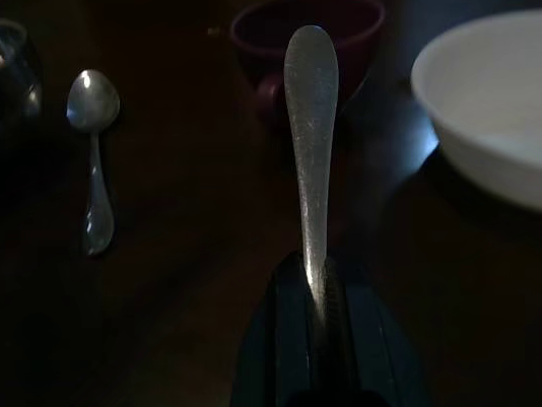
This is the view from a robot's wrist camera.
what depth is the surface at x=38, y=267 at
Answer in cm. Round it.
22

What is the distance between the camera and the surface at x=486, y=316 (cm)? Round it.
17

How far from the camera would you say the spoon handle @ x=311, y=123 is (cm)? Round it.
12

